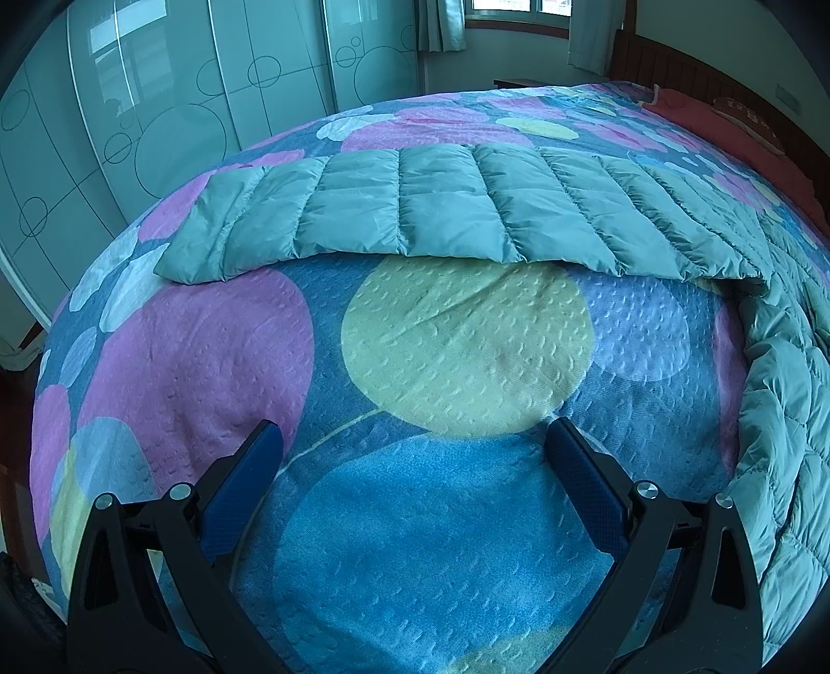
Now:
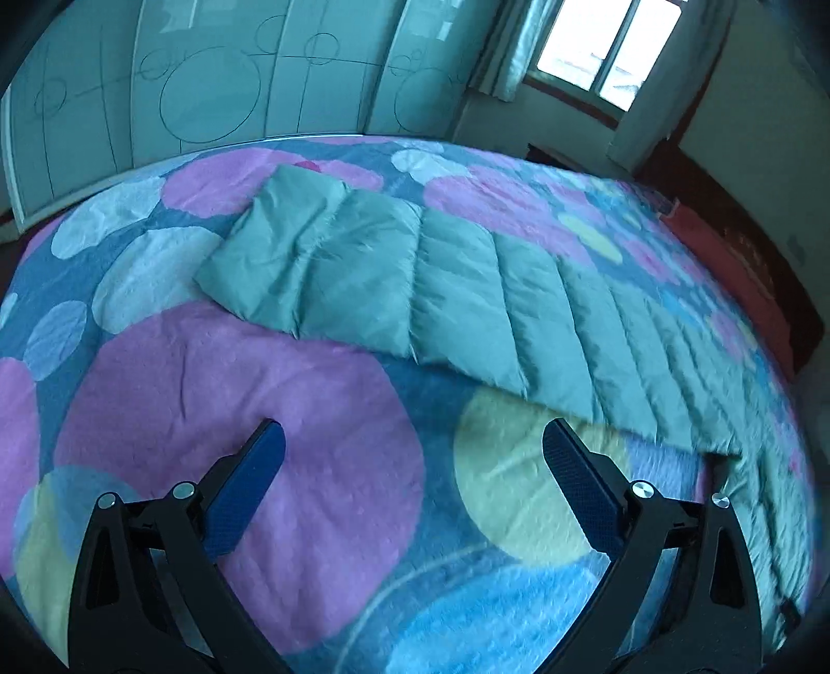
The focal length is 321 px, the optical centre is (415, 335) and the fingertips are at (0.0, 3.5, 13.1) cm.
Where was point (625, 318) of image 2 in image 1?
[560, 172]
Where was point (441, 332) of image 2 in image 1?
[315, 228]
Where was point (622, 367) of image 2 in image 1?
[550, 209]
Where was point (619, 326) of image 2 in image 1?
[552, 180]
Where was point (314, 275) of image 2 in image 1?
[231, 234]
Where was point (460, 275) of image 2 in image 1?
[352, 187]
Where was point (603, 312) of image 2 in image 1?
[524, 171]
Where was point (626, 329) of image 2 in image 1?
[563, 181]
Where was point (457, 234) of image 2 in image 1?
[355, 161]
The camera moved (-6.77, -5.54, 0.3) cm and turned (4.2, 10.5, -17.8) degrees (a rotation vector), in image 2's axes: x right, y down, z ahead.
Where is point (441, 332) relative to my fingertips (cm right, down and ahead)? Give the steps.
Match in image 1: (315, 228)
Lens distortion: small
Without the rotation = (315, 228) rotated by (-4.2, -10.5, 17.8) degrees = (287, 212)
Parallax in x = 287 - 441 = -154 px
Pixels from centre = 287 - 415 = -128 px
Depth = (focal length × move right - pixels from centre × move ahead) / parallax = (321 × (-6.77) - (-128) × 0.3) / (-154) = (-2173.17 - (-38.4)) / (-154) = -2134.77 / (-154) = 13.9 cm
Right of the camera = (x - centre x) × depth / focal length = (441 - 415) × 13.9 / 321 = 1.1 cm
Down from the camera = (y - centre y) × depth / focal length = (332 - 335) × 13.9 / 321 = -0.1 cm
Offset = (right, down, depth) - fingertips = (1.1, -0.1, 13.9) - (0.0, 3.5, 13.1) = (1.1, -3.6, 0.8) cm
Between the fingers? no
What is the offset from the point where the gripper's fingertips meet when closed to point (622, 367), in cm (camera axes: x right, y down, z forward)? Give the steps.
Match in image 1: (550, 209)
Lens distortion: too large to triangulate
Estimated depth ≈ 16.6 cm
Right of the camera ≈ 12.6 cm
Down from the camera ≈ 2.0 cm
Offset = (right, down, depth) - fingertips = (12.6, 2.0, 16.6) - (0.0, 3.5, 13.1) = (12.6, -1.5, 3.5) cm
Between the fingers? no
